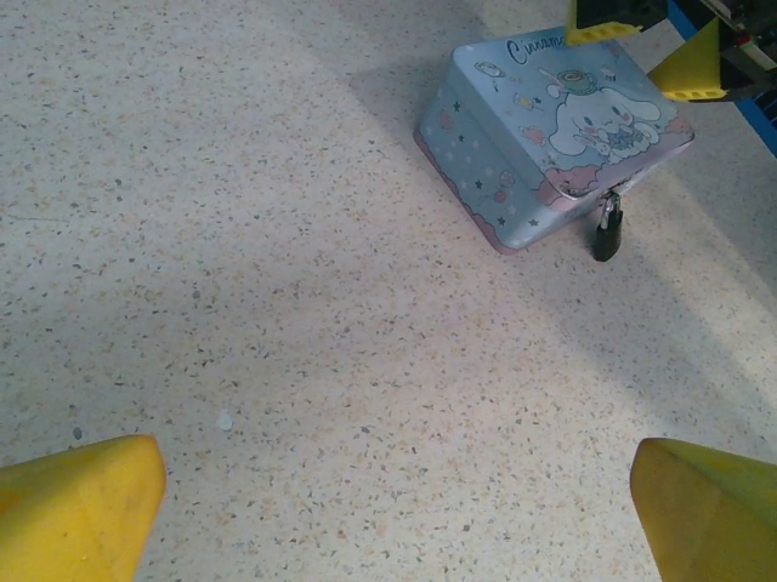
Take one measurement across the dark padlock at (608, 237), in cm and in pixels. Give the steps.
Actual size ≈ 5.2 cm
Opposite edges: (604, 261), (617, 194)
Apparent size = √((617 − 604)² + (261 − 194)²) = 68 px
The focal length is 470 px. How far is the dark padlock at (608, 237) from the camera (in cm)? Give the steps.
Depth = focal length × actual size ÷ apparent size = 470 × 5.2 ÷ 68 = 35.9 cm
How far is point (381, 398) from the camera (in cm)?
26.7
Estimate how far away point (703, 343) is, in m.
0.369
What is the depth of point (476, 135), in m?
0.308
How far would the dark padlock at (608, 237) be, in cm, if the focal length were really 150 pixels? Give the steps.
Depth = focal length × actual size ÷ apparent size = 150 × 5.2 ÷ 68 = 11.5 cm
